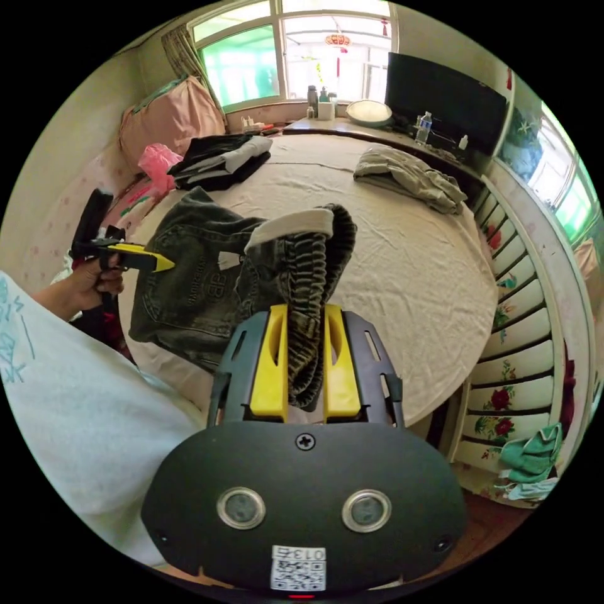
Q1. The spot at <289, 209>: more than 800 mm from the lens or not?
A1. no

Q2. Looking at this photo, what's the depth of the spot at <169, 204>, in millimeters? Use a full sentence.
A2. Looking through the camera, the spot at <169, 204> is about 535 mm away.

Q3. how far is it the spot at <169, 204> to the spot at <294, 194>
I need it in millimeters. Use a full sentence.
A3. The direct distance between the spot at <169, 204> and the spot at <294, 194> works out to 535 mm.

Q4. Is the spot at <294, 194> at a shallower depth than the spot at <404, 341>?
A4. no

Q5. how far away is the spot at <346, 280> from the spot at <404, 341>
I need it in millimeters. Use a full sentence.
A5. The distance from the spot at <404, 341> to the spot at <346, 280> is 167 mm.

